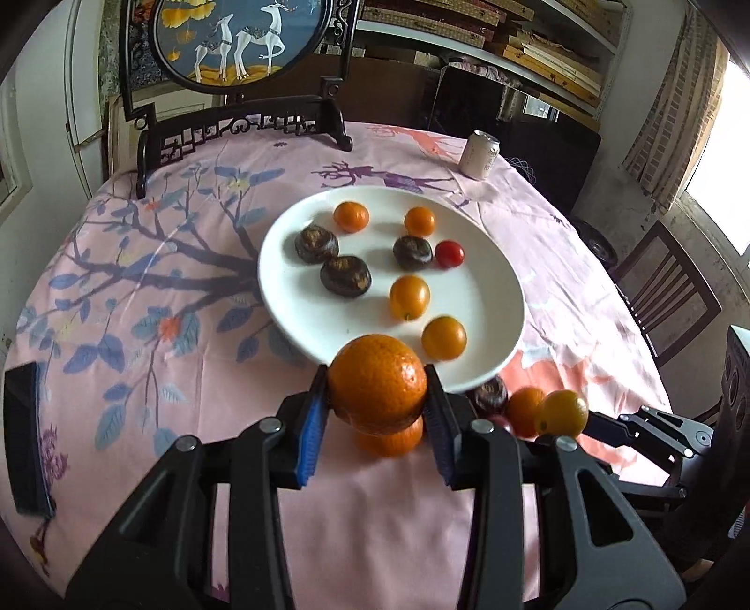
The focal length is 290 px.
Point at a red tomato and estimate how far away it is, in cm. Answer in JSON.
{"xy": [449, 253], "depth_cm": 29.0}
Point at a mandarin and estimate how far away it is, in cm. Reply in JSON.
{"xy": [376, 376], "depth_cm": 9.9}
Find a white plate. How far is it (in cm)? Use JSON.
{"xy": [483, 293], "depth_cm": 29.0}
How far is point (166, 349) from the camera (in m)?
0.191
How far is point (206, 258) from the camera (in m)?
0.261
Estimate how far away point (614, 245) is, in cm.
114.5
